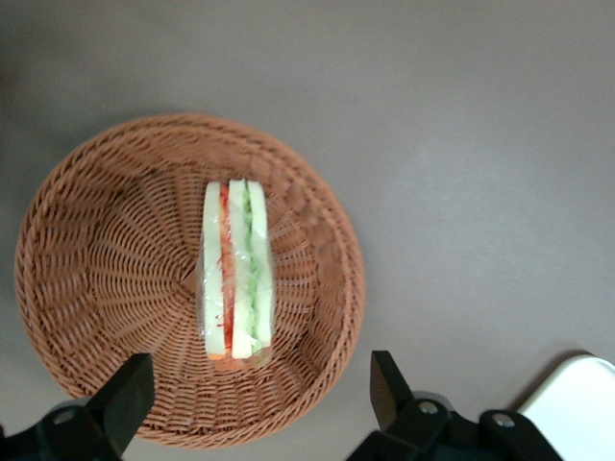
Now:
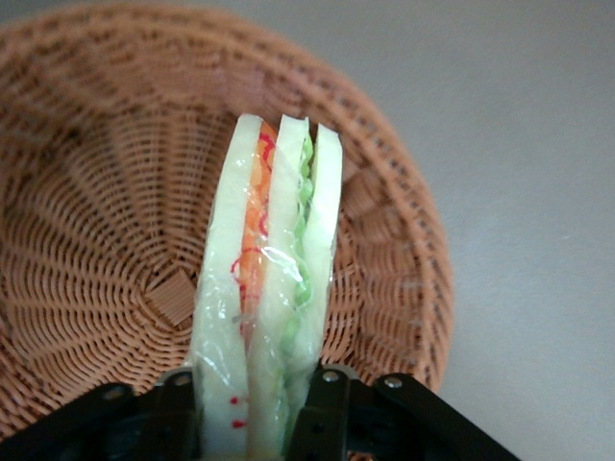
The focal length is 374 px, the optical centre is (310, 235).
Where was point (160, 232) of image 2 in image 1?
[182, 242]
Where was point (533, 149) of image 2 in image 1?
[408, 145]
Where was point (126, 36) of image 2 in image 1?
[145, 137]
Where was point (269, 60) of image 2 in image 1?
[224, 134]
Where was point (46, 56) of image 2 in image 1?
[104, 156]
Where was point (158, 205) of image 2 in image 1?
[178, 226]
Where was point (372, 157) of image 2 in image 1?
[292, 176]
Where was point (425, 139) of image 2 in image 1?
[336, 153]
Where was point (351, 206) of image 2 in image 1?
[294, 205]
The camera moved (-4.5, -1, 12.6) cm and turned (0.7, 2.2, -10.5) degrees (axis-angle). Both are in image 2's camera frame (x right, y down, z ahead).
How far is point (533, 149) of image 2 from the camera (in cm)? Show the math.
Match in image 1: (408, 145)
Lens distortion: small
Corrected for the turn = (408, 145) rotated by (-0.7, -2.2, 10.5) degrees = (407, 168)
Shift in x = 407 − 533 = -126 px
Pixels from centre = 407 − 310 = 97 px
Depth = (focal length × move right − pixels from centre × move ahead) / shift = (374 × (-4.5) − 97 × 12.6) / (-126) = (-1683 − 1222.2) / (-126) = -2905.2 / (-126) = 23.1 cm
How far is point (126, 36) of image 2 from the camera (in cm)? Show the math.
Match in image 1: (145, 137)
Lens distortion: small
Corrected for the turn = (145, 137) rotated by (-0.7, -2.2, 10.5) degrees = (149, 110)
Shift in y = 110 − 36 = 74 px
Pixels from centre = 110 − 235 = -125 px
Depth = (focal length × move down − pixels from centre × move ahead) / shift = (374 × (-1) − (-125) × 12.6) / 74 = (-374 − (-1575)) / 74 = 1201 / 74 = 16.2 cm
